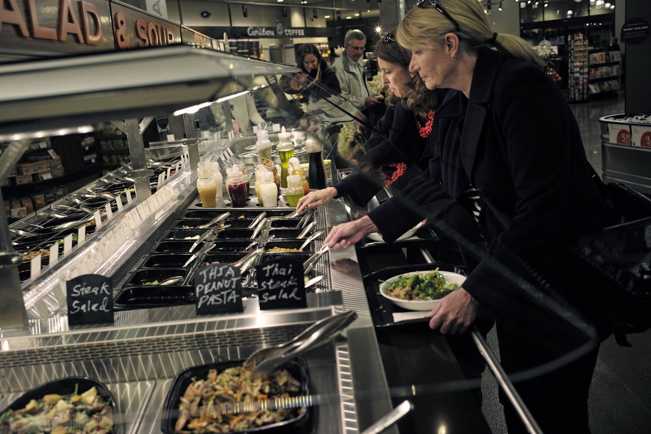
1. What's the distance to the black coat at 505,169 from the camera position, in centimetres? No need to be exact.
It's about 180 centimetres away.
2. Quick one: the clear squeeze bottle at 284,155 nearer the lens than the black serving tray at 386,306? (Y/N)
N
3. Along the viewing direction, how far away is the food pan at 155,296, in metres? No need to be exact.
About 1.86 metres from the camera.
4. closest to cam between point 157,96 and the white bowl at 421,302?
Pretty sure it's point 157,96.
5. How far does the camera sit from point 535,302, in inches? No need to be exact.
68 inches or so.
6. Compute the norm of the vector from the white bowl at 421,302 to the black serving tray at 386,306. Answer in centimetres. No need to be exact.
It comes to 12 centimetres.
